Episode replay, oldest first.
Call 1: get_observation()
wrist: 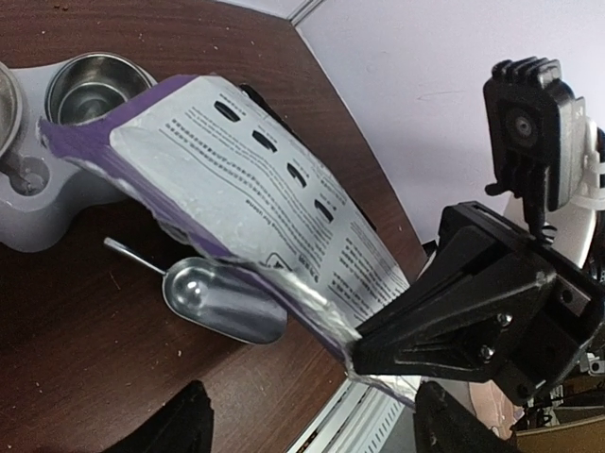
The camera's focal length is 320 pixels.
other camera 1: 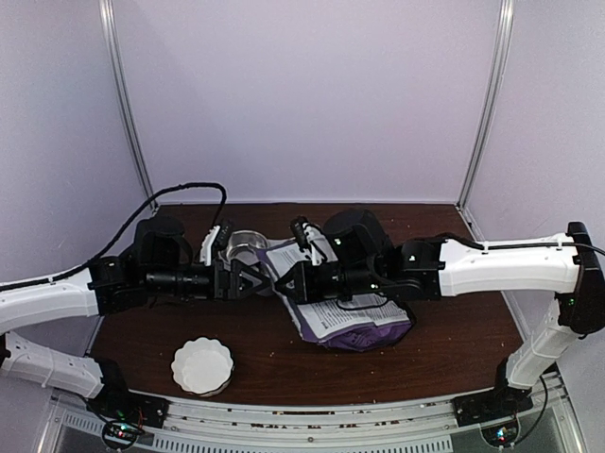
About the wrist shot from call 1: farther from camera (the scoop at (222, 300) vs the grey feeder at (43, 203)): scoop
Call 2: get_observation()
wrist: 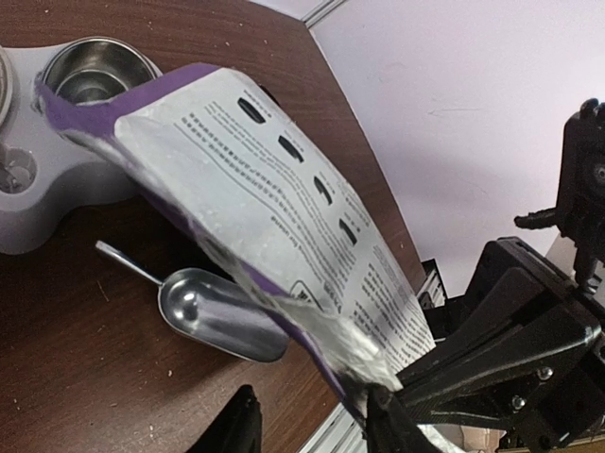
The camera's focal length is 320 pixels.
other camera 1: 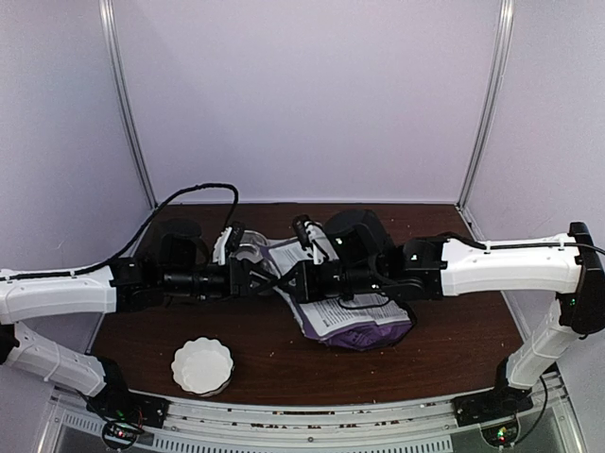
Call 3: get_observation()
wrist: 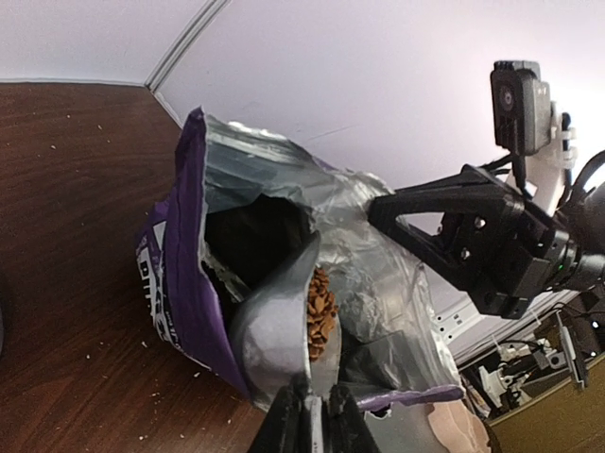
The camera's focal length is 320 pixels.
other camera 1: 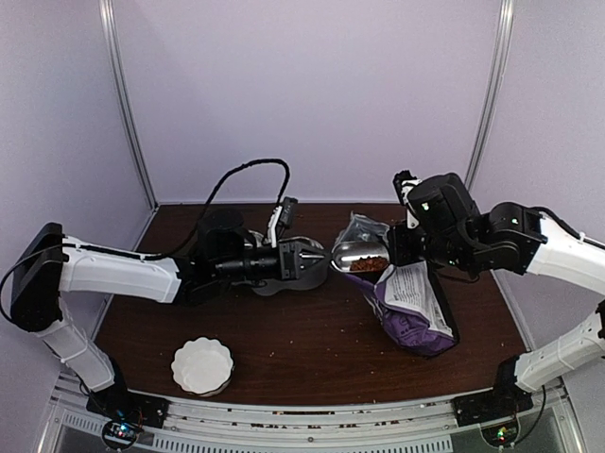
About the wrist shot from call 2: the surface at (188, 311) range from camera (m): 0.240
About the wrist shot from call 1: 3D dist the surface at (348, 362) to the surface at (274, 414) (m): 0.244
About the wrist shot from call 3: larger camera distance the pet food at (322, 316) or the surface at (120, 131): surface at (120, 131)
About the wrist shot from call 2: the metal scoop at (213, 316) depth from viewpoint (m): 0.247
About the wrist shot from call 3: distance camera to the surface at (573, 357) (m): 0.487
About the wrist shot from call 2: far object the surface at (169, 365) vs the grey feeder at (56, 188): surface at (169, 365)
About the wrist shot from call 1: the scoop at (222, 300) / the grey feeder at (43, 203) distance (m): 0.170
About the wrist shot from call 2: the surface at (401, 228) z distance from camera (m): 0.670
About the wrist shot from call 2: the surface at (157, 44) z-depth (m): 0.324
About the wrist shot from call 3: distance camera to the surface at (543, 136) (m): 0.139
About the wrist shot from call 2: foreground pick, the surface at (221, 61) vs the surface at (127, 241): surface at (127, 241)
